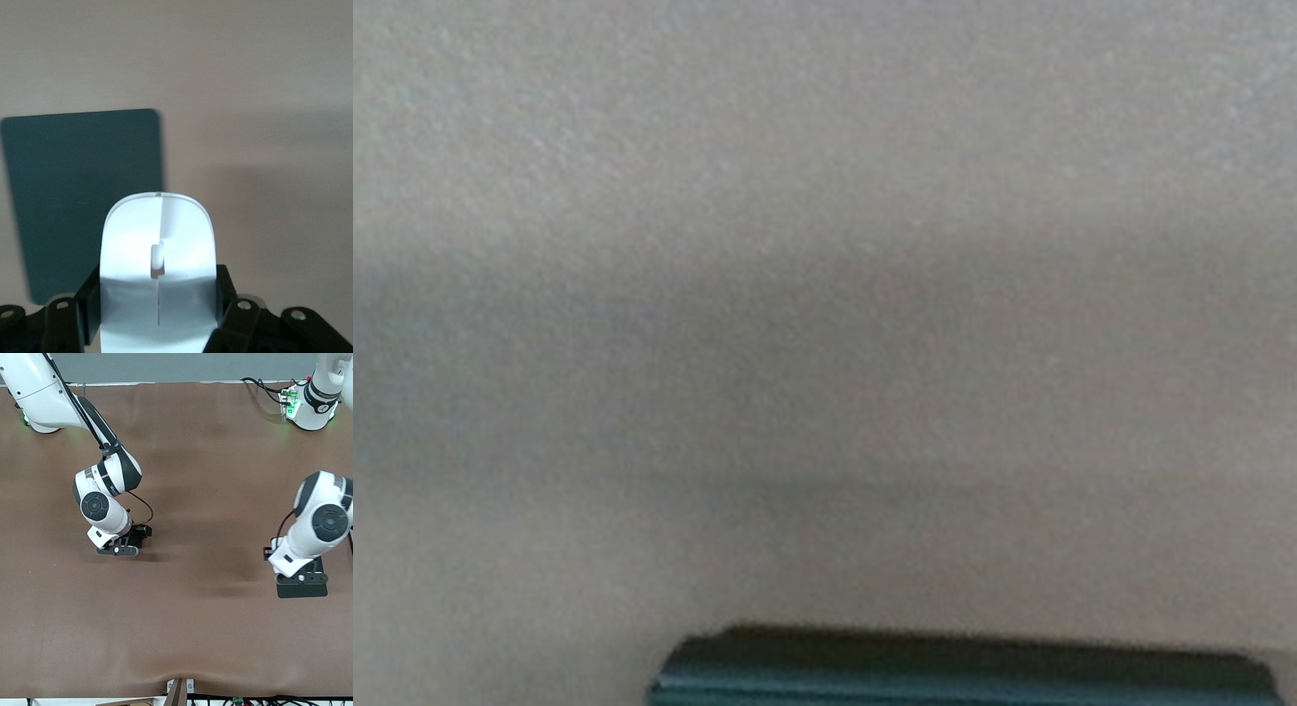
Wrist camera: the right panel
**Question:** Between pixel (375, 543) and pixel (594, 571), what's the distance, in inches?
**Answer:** About 1.1 in.

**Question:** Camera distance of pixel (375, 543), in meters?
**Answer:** About 0.154 m.

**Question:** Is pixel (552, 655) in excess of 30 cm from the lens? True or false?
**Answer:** False.

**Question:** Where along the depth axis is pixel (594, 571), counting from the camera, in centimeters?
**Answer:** About 14.7 cm.

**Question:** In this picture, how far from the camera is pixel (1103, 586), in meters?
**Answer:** About 0.132 m.

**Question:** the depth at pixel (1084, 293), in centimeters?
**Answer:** About 12.9 cm.

